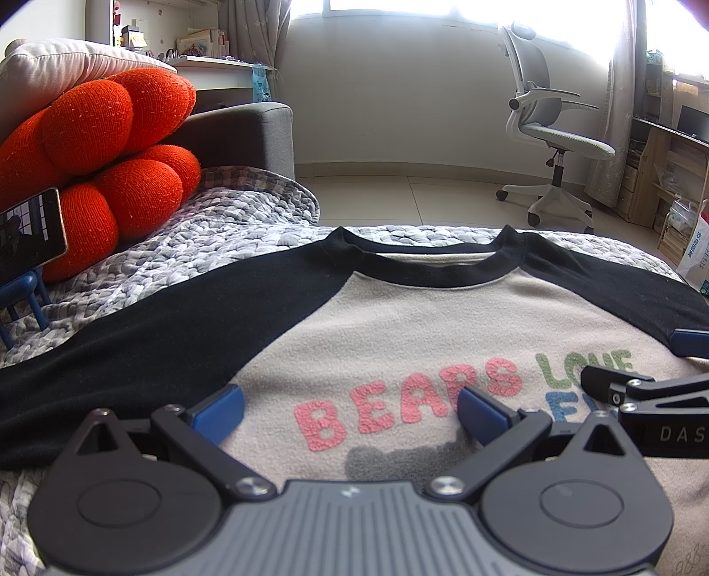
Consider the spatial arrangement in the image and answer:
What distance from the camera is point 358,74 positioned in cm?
161.9

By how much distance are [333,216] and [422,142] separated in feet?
2.968

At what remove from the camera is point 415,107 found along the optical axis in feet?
5.649

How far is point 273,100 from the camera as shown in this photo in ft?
5.427

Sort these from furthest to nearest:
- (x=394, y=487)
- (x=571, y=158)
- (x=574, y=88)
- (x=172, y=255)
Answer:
(x=571, y=158), (x=574, y=88), (x=172, y=255), (x=394, y=487)

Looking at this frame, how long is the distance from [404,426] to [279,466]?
5.7 centimetres

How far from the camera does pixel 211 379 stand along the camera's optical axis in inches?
6.15

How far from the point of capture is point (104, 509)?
0.044m

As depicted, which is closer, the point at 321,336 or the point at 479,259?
the point at 321,336

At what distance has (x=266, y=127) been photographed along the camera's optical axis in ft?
1.606

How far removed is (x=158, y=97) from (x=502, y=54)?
2105mm

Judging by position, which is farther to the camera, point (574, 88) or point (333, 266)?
point (574, 88)

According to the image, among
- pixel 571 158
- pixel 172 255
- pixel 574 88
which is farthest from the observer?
pixel 571 158

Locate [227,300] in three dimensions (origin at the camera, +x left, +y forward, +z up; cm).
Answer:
(8.1, 20.8, 0.7)

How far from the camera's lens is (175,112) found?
350 millimetres

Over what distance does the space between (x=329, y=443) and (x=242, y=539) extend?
3.57 inches

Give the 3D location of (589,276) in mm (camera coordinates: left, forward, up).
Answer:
(-211, 235, 31)

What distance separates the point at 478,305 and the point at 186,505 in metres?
0.198

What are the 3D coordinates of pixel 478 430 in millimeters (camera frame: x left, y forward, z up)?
(-51, 118, -47)

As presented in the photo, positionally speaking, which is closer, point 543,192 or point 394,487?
point 394,487

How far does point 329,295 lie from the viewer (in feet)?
0.703

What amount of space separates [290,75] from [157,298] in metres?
2.025

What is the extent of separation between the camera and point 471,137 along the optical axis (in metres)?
1.794
